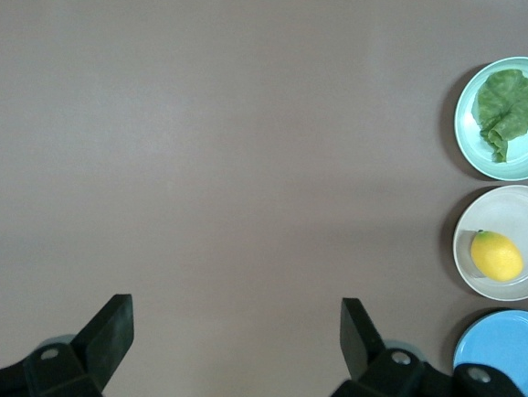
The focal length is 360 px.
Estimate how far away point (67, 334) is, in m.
0.60
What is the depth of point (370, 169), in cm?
59.6
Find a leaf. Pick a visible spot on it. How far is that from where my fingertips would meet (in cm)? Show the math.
Where the fingertips would meet: pixel (237, 315), depth ~ 16.4 cm
Leaf: pixel (507, 111), depth ~ 57.1 cm
Ahead = object depth - fingertip depth = 57.1 - 16.4 = 40.7 cm
Right of the fingertips ~ 41.4 cm
Down from the fingertips ~ -17.7 cm
Distance = sqrt(ahead**2 + right**2 + down**2) = sqrt(40.7**2 + 41.4**2 + (-17.7)**2) = 60.7 cm
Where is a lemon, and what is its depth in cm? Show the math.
Location: (497, 257)
Edge pixels: (480, 270), (511, 240)
Apparent span = sqrt((511 - 480)**2 + (270 - 240)**2) = 43 px
True span ~ 6.7 cm
Distance = focal length * true span / apparent span = 360 * 6.7 / 43 = 56.1 cm
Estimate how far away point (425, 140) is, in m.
0.59
